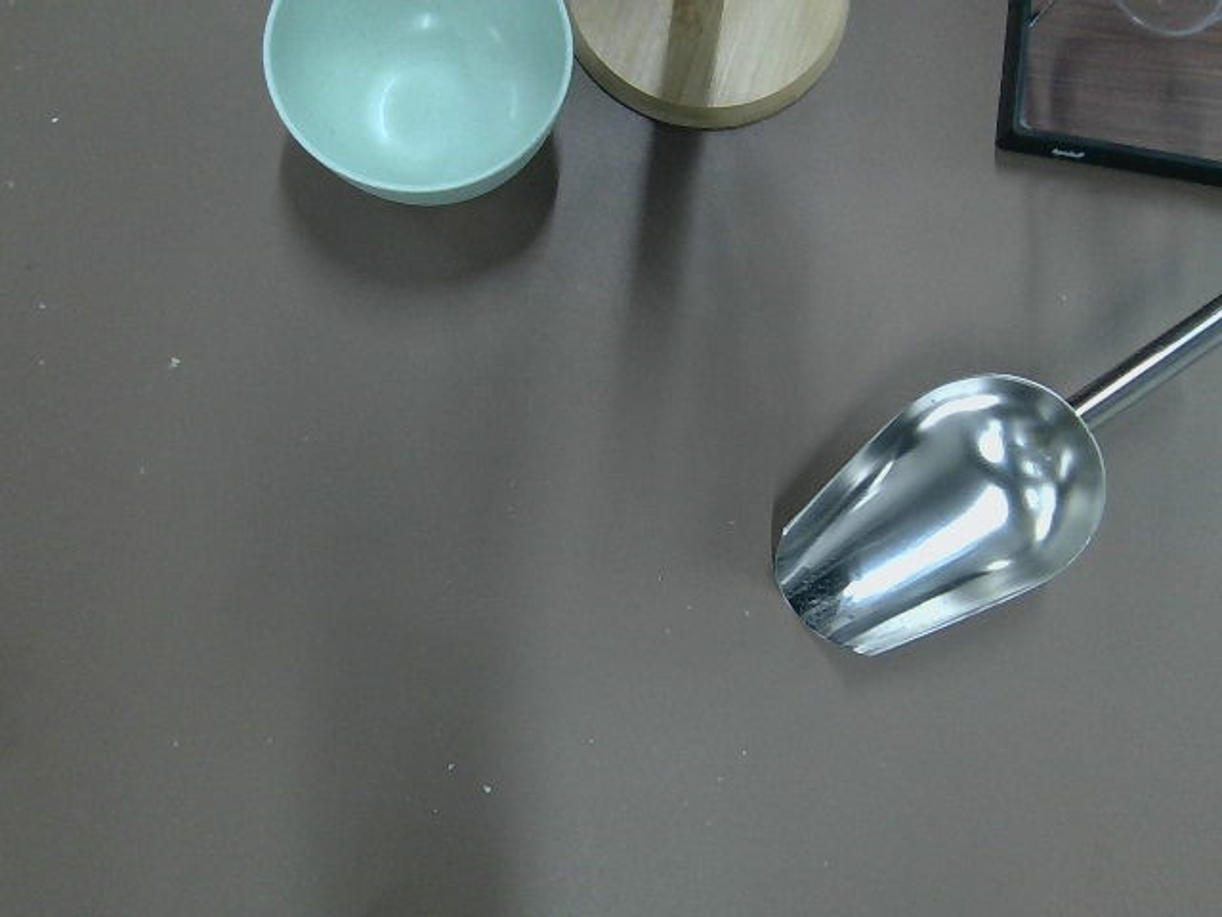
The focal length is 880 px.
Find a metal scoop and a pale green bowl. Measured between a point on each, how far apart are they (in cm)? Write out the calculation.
Metal scoop: at (969, 501), depth ~ 40.3 cm
Pale green bowl: at (422, 100), depth ~ 42.9 cm
Difference across the image ~ 32.0 cm
Depth difference = 42.9 - 40.3 = 2.6 cm
Distance = sqrt(difference across the image**2 + depth difference**2) = sqrt(32.0**2 + 2.6**2) = 32.1 cm
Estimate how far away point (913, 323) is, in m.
0.438
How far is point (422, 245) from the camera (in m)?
0.432
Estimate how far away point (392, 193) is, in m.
0.386
